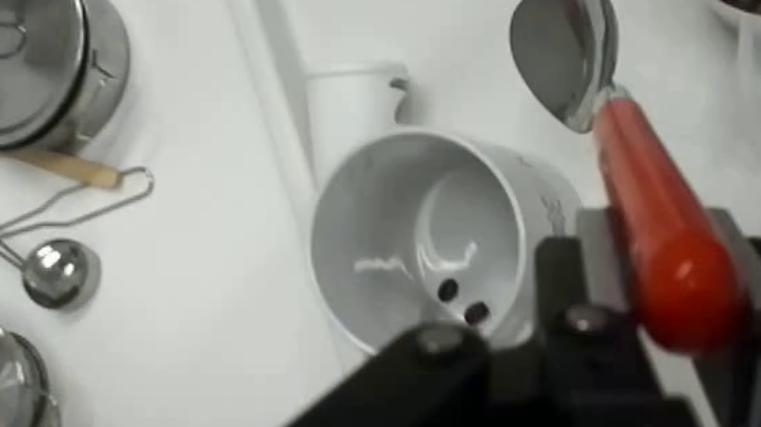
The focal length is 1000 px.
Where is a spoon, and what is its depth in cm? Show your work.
Location: (59, 274)
Opposite edges: (22, 274), (98, 274)
Size in the image = 98 - 22 = 76 px
True size ≈ 3.8 cm
Depth = focal length × true size / size in the image = 1000 × 3.8 / 76 = 50.0 cm
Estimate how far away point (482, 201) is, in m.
0.421
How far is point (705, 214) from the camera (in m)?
0.158
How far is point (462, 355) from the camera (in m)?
0.119
